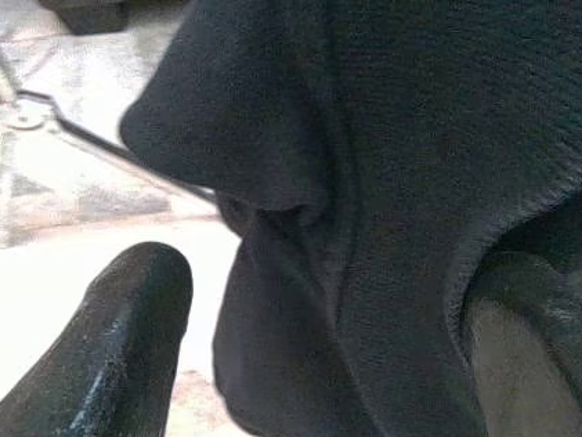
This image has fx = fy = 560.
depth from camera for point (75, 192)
922 millimetres
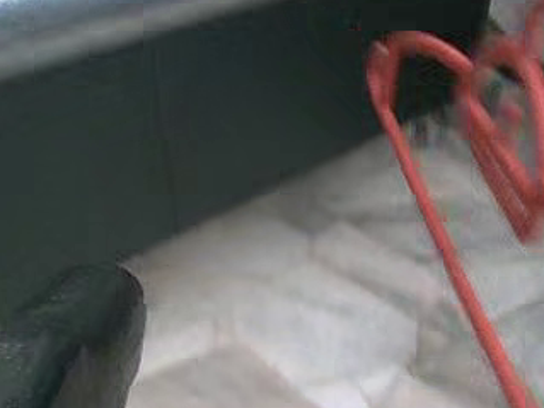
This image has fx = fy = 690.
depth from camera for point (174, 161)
926 millimetres
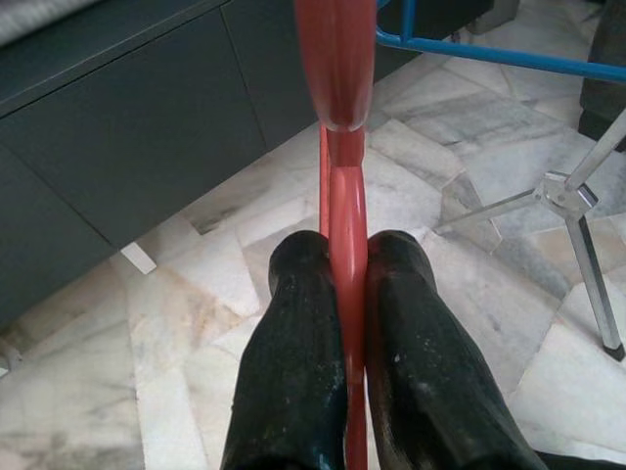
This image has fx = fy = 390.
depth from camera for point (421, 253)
87 millimetres
